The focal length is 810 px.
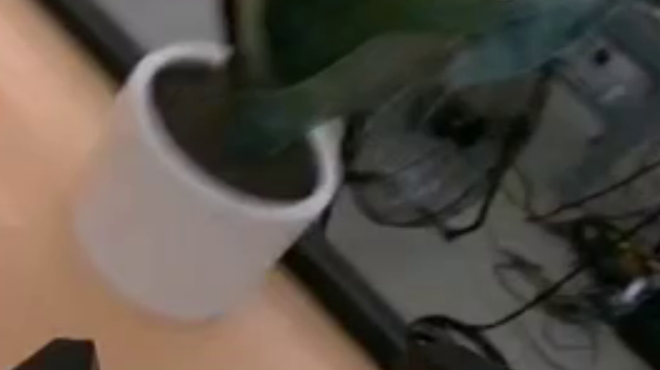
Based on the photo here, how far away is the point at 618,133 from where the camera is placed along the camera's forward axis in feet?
8.87

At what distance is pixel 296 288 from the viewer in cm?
39.4

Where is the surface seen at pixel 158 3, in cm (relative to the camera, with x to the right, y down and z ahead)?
(-45.7, -47.9, 213.2)

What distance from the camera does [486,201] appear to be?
2.22 m

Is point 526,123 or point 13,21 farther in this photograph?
point 526,123

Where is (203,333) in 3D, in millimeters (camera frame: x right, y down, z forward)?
(-54, 64, 342)

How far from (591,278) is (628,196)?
428mm

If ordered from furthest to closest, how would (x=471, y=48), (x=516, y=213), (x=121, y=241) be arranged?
(x=516, y=213)
(x=121, y=241)
(x=471, y=48)

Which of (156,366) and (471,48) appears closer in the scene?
(471,48)

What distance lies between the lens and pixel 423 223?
2.04 meters

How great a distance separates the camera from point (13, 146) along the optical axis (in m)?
0.35

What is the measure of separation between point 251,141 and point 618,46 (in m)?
2.35

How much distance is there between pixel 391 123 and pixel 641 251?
114.1cm

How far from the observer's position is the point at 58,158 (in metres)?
0.36

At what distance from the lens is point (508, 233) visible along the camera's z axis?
2335 mm

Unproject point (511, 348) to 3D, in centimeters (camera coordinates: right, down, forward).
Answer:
(40.7, 38.3, 198.9)

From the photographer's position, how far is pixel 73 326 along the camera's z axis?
0.30 meters

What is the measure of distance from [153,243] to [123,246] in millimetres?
15

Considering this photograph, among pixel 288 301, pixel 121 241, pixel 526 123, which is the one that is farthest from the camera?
pixel 526 123

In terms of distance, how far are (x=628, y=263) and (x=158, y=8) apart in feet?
4.93

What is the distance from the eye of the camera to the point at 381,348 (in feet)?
1.27

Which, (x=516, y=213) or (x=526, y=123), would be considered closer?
(x=526, y=123)

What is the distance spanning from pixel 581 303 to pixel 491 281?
323 mm
